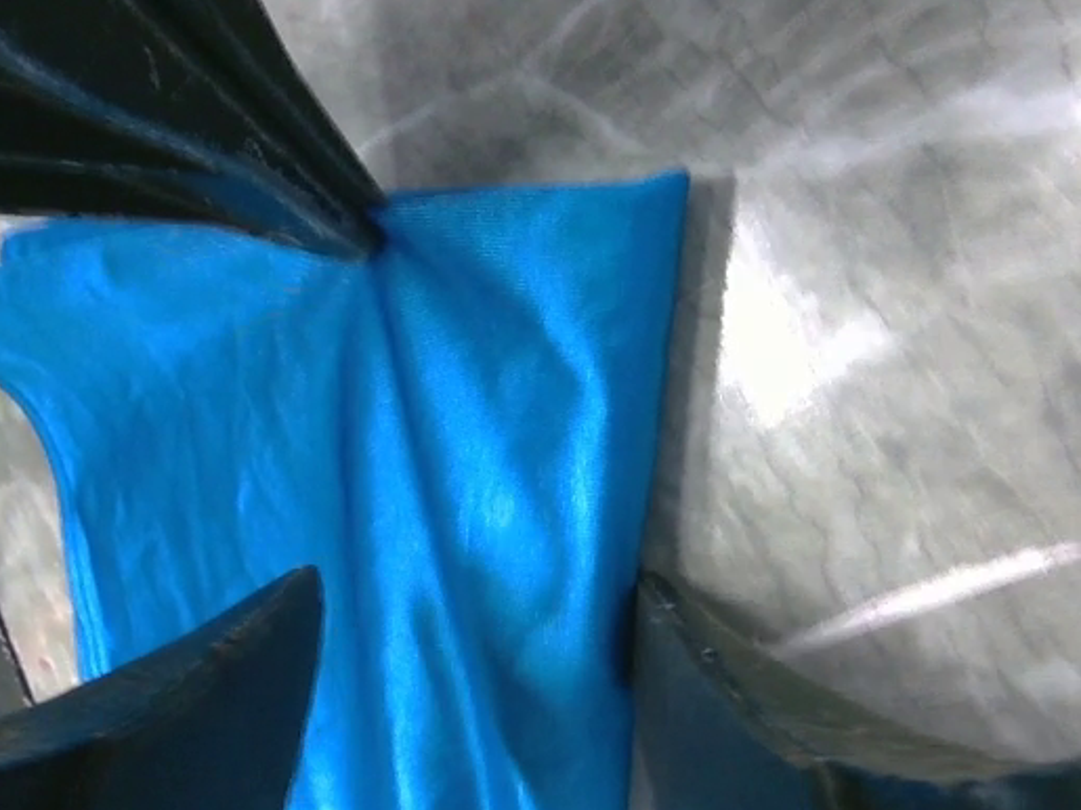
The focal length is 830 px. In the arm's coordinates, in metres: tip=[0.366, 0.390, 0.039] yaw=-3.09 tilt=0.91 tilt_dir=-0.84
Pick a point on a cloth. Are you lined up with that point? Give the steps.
Cloth: at (422, 420)
Where the gripper would land if lowered straight down: (515, 574)
Offset right in the picture ≈ -0.025 m
Offset up in the picture ≈ 0.028 m
Picture right, in the arm's axes = (cos(yaw), sin(yaw)) = (cos(-3.09), sin(-3.09)) = (-0.999, -0.052)
Picture up, in the arm's axes = (-sin(yaw), cos(yaw)) = (0.052, -0.999)
Move = offset right × picture right + offset up × picture up = -0.025 × (-0.999, -0.052) + 0.028 × (0.052, -0.999) = (0.026, -0.027) m
New position = tip + move = (0.366, 0.390) + (0.026, -0.027) = (0.392, 0.363) m
Length of the move = √(0.026² + (-0.027)²) = 0.037 m
Lined up (within 0.02 m)? 0.037 ≥ 0.02, so no
